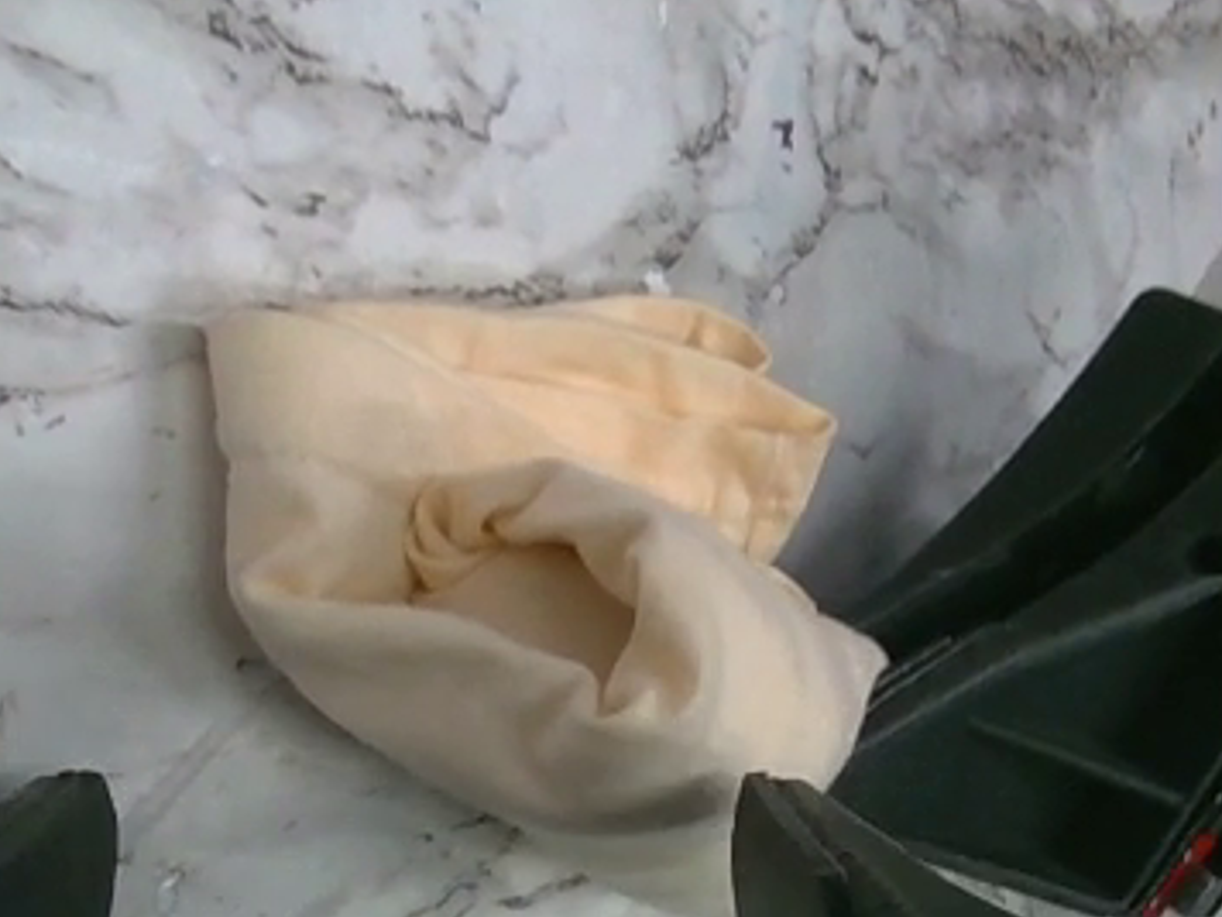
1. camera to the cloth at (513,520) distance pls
The distance between the lens and the cloth at (513,520) is 171 mm.
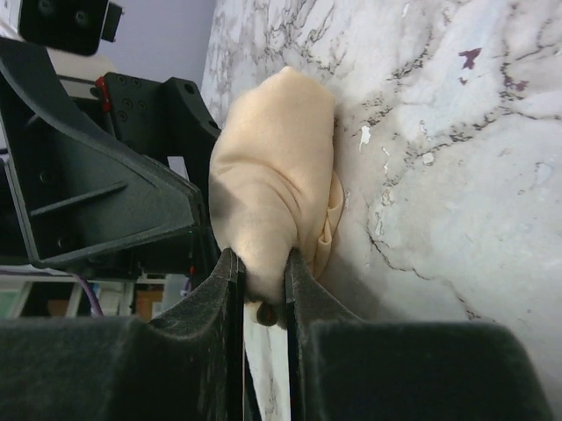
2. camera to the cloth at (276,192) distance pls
The distance between the lens and the cloth at (276,192) is 130 mm.
